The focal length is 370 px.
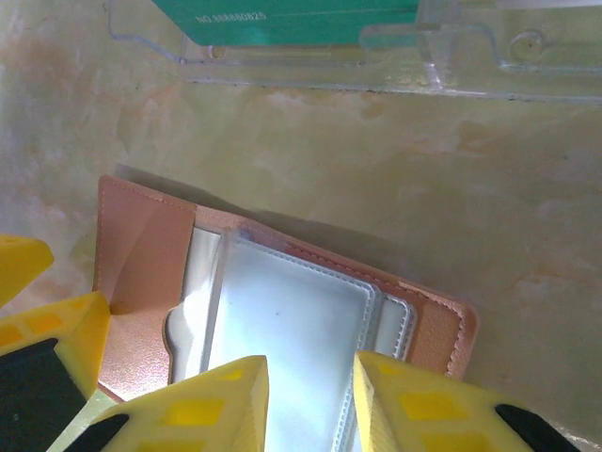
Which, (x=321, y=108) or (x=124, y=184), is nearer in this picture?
(x=321, y=108)

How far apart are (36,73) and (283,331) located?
0.640ft

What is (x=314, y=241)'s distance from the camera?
12.2cm

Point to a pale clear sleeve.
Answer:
[292,330]

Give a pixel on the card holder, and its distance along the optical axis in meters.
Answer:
[141,274], 0.157 meters

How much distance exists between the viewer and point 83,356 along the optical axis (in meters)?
0.138

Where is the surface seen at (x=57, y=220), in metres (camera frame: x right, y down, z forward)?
(-0.134, -0.003, 0.198)

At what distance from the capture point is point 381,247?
0.111 m

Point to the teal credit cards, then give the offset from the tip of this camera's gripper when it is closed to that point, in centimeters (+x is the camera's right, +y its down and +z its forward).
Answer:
(301,15), offset (-0.2, -9.5, 0.8)

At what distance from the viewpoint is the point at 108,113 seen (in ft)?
0.554

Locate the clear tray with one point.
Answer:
[470,56]

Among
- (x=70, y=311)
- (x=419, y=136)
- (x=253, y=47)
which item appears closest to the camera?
(x=419, y=136)

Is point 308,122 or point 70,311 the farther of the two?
point 70,311

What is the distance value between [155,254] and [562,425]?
146 mm

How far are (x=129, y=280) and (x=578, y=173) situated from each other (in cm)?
16.4

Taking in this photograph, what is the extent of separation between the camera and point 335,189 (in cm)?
11.7

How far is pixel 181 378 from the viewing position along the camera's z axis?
0.153 metres

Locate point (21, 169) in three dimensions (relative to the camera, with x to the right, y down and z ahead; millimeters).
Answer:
(-166, -33, 213)

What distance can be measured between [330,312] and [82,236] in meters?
0.144

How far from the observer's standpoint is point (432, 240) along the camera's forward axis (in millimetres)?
103

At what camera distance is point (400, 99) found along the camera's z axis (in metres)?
0.104
